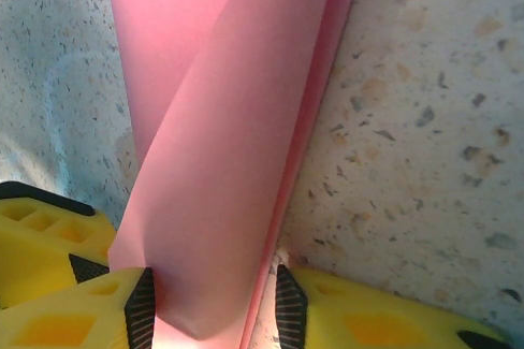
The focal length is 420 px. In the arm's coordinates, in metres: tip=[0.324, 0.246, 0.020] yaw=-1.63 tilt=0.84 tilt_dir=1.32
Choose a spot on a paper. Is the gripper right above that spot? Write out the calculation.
Paper: at (230, 139)
Where the gripper would land: (226, 282)
Gap right in the image ≈ 0.003 m
Gap up in the image ≈ 0.035 m
Image right, in the arm's axes = (cos(yaw), sin(yaw)) = (cos(-1.63), sin(-1.63)) = (-0.059, -0.998)
Image up, in the arm's axes = (-sin(yaw), cos(yaw)) = (0.998, -0.059)
Move = gap right × image right + gap up × image up = 0.003 × (-0.059, -0.998) + 0.035 × (0.998, -0.059) = (0.035, -0.005) m
Target = tip + move = (0.324, 0.246) + (0.035, -0.005) = (0.359, 0.241) m
Length of the move = √(0.035² + (-0.005)²) = 0.035 m
Lined up (within 0.02 m)? 0.035 ≥ 0.02, so no
